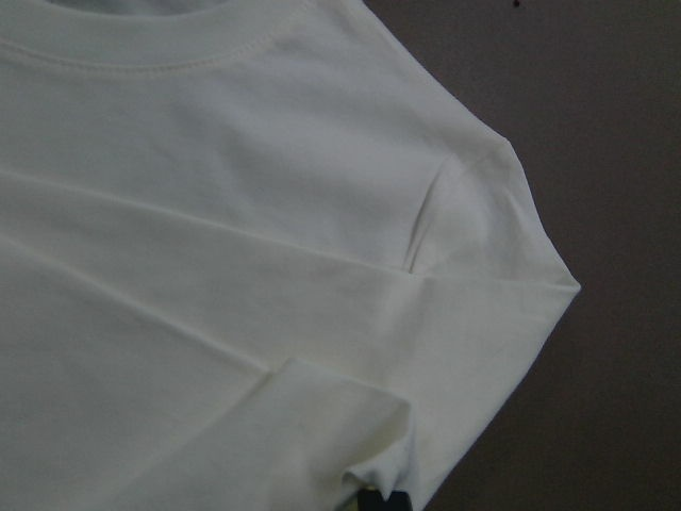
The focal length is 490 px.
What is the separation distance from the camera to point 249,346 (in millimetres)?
192

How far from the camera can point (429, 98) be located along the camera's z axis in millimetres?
239

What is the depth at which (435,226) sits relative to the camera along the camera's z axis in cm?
22.9

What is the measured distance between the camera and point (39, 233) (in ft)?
0.57

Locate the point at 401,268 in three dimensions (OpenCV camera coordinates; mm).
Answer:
(27, 7, 219)

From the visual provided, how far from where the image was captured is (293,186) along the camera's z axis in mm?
209

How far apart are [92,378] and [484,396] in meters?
0.15

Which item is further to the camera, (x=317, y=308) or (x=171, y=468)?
(x=317, y=308)

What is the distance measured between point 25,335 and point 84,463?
48 millimetres

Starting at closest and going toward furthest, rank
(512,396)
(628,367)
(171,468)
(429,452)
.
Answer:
(171,468)
(429,452)
(512,396)
(628,367)

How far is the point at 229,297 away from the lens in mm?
193

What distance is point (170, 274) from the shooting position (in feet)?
0.61

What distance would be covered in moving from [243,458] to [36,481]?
6.7cm

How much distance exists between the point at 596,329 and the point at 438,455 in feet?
0.38

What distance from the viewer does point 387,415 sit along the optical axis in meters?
0.19

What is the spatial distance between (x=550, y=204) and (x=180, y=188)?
0.595 ft

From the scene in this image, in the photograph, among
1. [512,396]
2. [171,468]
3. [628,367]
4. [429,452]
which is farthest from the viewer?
[628,367]

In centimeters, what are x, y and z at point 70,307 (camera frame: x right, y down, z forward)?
(-9.6, 1.9, 17.4)

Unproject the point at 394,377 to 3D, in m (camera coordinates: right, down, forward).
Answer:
(0.022, 0.051, 0.203)

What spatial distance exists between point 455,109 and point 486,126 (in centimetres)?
1.9

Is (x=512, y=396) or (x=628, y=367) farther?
(x=628, y=367)

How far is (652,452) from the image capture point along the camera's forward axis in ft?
0.82

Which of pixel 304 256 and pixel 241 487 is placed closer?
pixel 241 487
